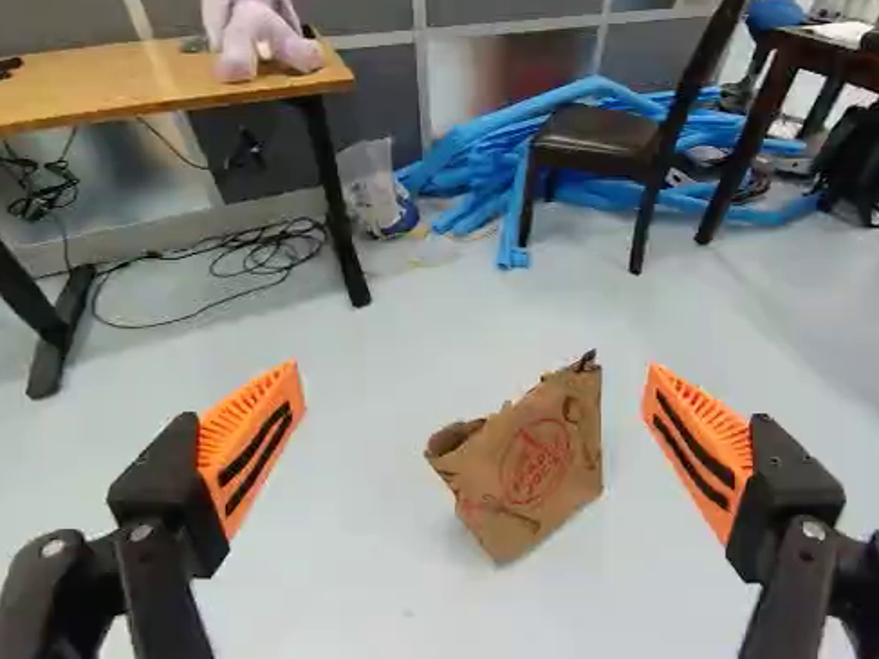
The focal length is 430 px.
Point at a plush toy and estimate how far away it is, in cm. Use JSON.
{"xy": [246, 8], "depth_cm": 95.3}
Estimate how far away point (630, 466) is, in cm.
103.3
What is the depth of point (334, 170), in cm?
126.8
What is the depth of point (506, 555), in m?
0.862
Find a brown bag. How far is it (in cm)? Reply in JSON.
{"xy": [518, 468], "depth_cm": 83.8}
